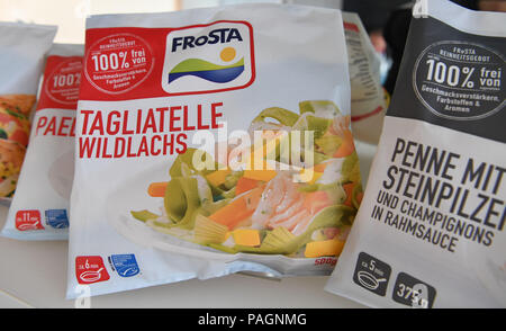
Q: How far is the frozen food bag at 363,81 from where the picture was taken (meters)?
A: Around 0.564 m.
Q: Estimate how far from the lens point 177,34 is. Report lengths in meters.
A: Around 0.434 m.
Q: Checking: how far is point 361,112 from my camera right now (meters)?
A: Around 0.578 m.
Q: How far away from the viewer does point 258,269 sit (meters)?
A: Around 0.414 m.
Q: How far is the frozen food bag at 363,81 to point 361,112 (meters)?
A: Around 0.029 m.
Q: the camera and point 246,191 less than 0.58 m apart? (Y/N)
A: Y.
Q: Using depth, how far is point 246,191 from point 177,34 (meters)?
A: Around 0.122 m.
